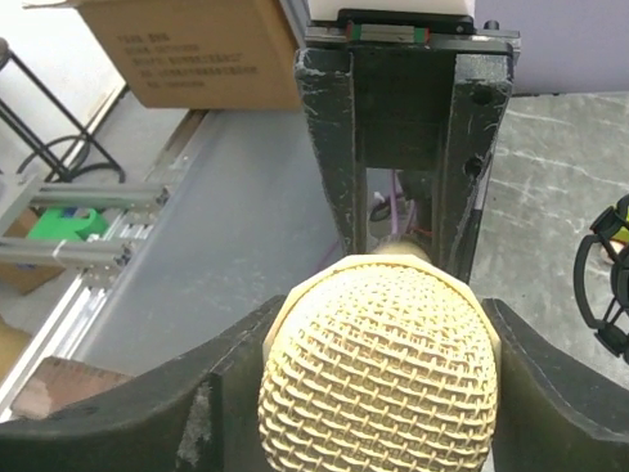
- the spot at (245, 401) or the spot at (301, 77) nearer camera: spot at (245, 401)
- measured depth of the spot at (10, 107) (cm): 235.4
- viewer distance to the spot at (283, 179) (cm): 87.2
- closest between the spot at (288, 52) and the spot at (12, 12): spot at (288, 52)
- the spot at (75, 106) depth (from camera) (cm): 267.0
- the spot at (245, 401) to the spot at (288, 52) straight line (cm): 85.6
